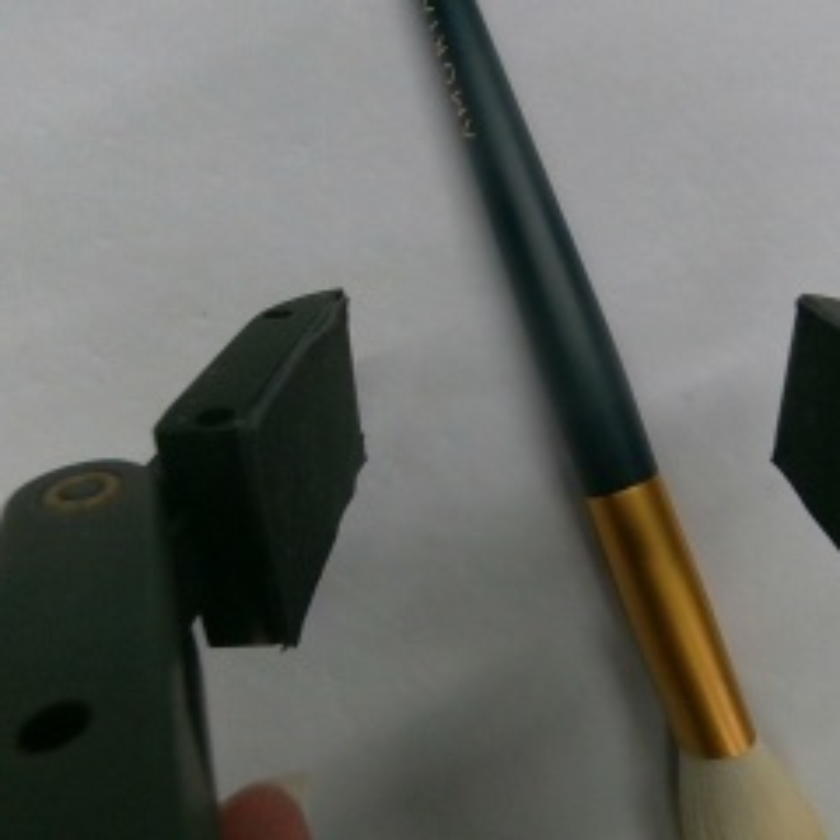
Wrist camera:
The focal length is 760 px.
Question: Hey, how wide's the gold ferrule, in centimeters? Number only.
Answer: 1.2

Question: Before I go further, how long is the gold ferrule, in centimeters? Number only.
Answer: 4.8

Question: Could you estimate how far the gold ferrule is from the camera, in centimeters? Number only.
Answer: 12.1

Question: In this picture, how far from the camera is the brush, in centimeters? Number only.
Answer: 12.1

